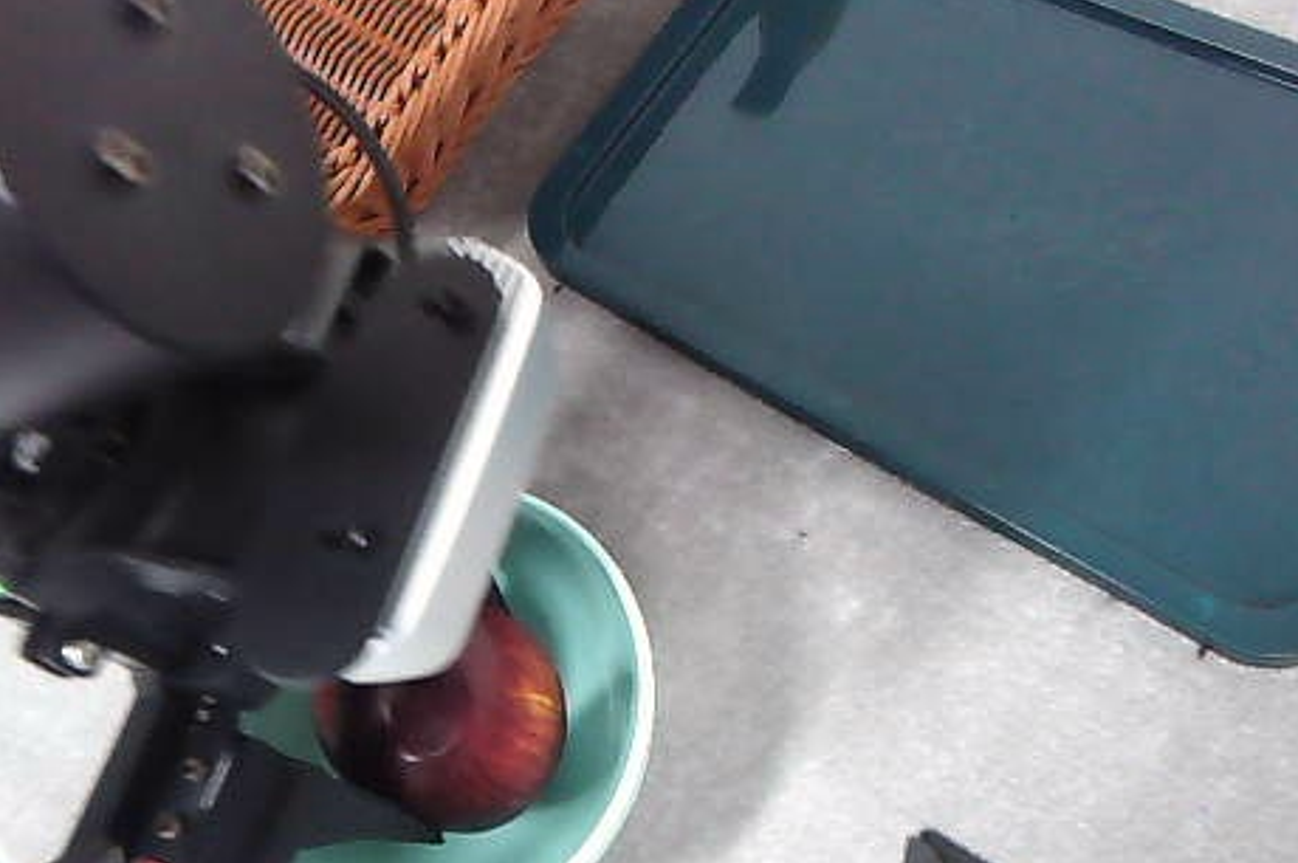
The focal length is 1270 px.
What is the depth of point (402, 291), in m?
0.190
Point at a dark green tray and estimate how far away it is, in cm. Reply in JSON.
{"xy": [1000, 269], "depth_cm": 36.4}
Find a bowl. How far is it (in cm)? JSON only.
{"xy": [582, 619], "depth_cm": 33.3}
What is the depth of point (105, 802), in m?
0.247
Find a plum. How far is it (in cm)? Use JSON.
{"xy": [450, 723], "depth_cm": 30.6}
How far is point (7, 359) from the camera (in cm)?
14.6
